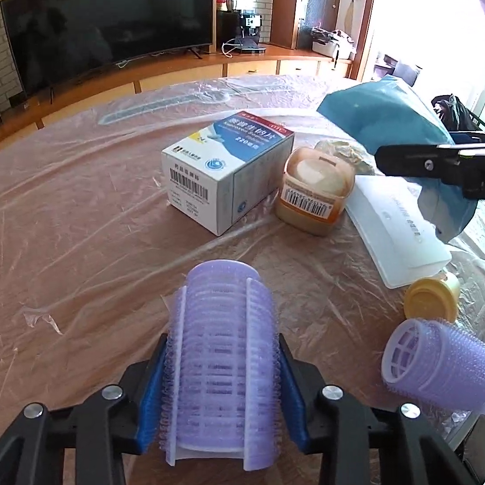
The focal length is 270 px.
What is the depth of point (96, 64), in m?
1.08
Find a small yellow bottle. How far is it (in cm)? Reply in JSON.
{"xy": [431, 297], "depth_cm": 11.5}
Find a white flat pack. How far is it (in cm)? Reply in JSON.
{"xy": [397, 228], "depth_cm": 14.0}
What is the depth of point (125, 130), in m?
0.23
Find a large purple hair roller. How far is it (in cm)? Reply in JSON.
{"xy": [222, 356], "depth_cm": 8.7}
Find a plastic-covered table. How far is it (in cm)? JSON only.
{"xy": [46, 237], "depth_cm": 16.1}
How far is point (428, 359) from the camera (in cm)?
8.6
